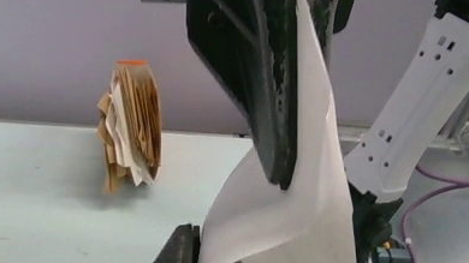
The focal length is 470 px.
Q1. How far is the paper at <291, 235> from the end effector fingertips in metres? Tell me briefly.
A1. 0.041 m from the fingertips.

